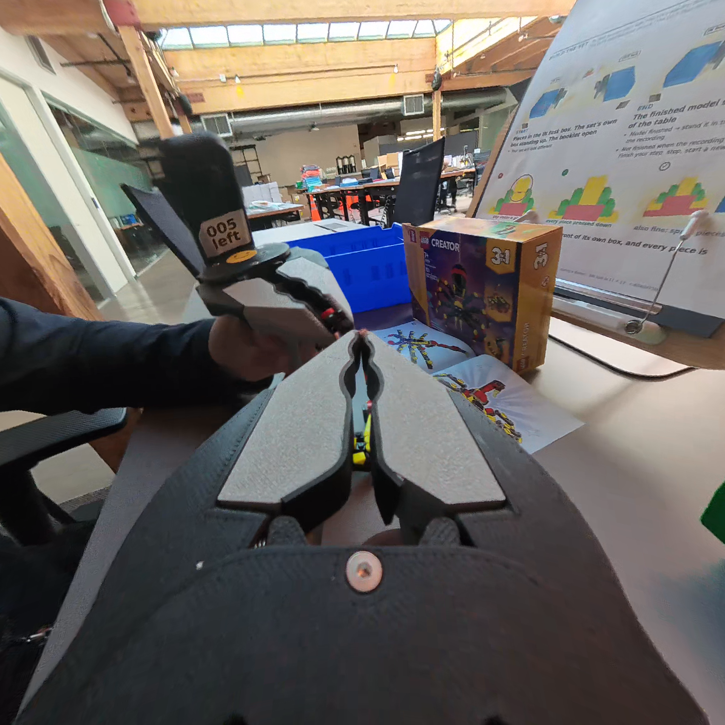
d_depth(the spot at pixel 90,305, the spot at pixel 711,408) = 73.4 centimetres
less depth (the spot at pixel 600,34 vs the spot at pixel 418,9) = the spot at pixel 600,34
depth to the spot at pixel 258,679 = 3.9 centimetres
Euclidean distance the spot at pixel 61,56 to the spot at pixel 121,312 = 448.5 centimetres
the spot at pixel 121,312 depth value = 345.7 centimetres
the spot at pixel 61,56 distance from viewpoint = 453.4 centimetres
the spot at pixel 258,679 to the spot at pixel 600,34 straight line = 52.9 centimetres
